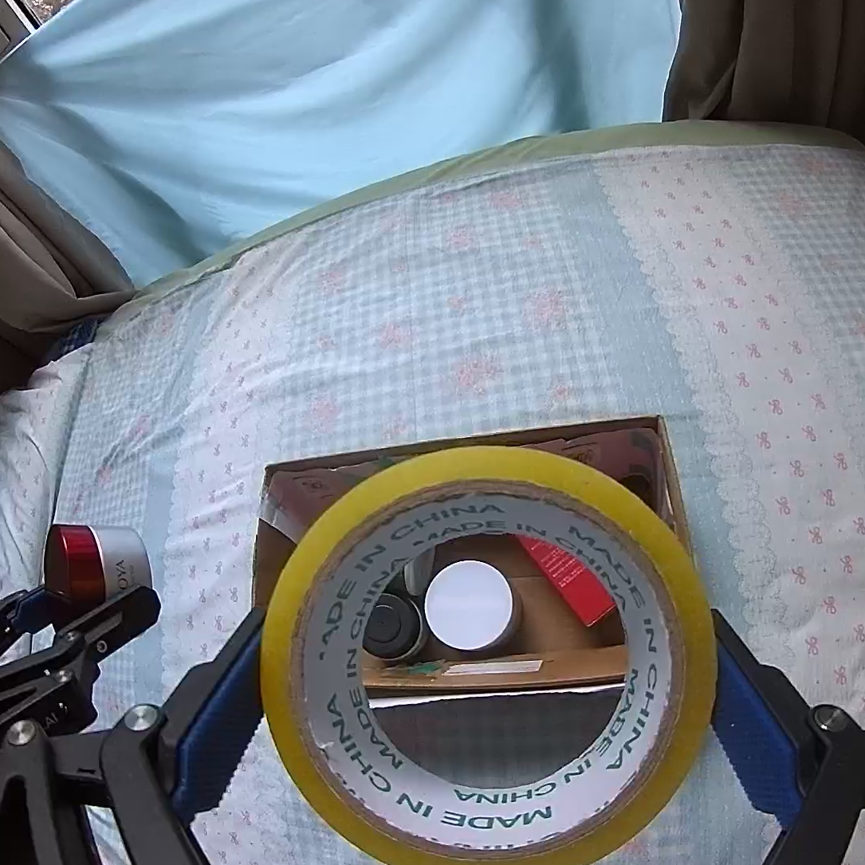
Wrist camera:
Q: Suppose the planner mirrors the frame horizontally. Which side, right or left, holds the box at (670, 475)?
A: left
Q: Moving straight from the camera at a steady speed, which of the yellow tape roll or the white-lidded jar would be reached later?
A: the white-lidded jar
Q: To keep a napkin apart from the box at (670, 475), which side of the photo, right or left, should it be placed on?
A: left
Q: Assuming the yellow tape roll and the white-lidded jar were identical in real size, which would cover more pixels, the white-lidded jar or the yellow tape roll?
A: the yellow tape roll
